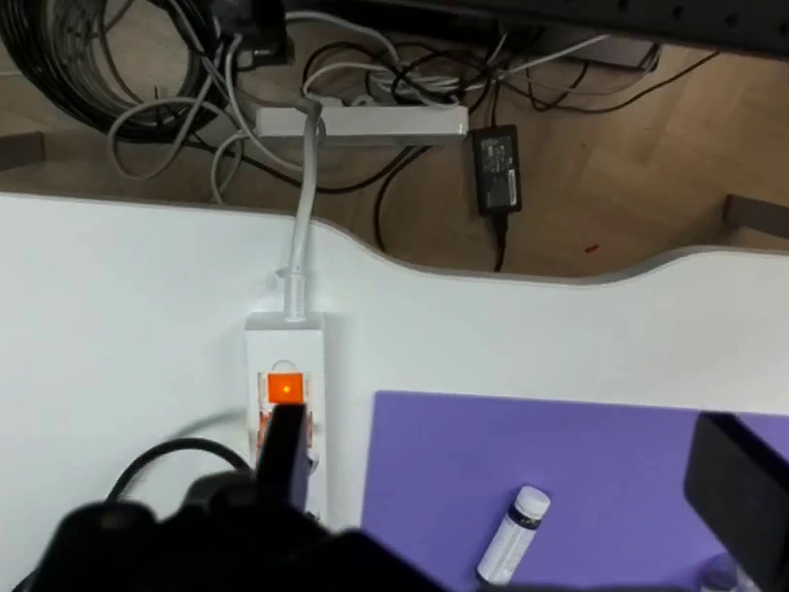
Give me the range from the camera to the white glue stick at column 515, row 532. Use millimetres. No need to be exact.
494
